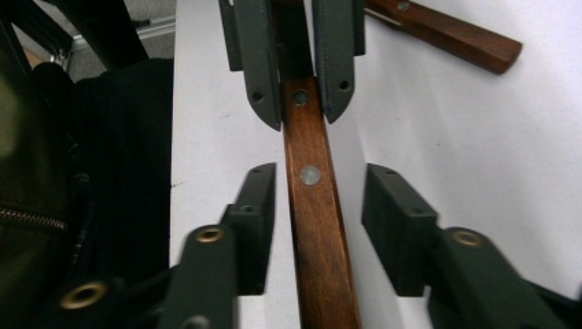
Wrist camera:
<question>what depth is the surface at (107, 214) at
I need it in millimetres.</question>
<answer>About 226 mm.</answer>
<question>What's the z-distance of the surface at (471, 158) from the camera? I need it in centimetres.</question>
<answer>It's about 13.2 cm away.</answer>
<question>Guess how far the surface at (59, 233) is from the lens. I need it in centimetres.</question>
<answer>I'd estimate 19.6 cm.</answer>
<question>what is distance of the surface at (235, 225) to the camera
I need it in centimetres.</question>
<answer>The depth is 6.9 cm.</answer>
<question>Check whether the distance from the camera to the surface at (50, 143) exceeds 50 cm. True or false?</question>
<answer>false</answer>
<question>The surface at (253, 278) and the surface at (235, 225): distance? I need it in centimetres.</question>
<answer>1.4 cm or so.</answer>
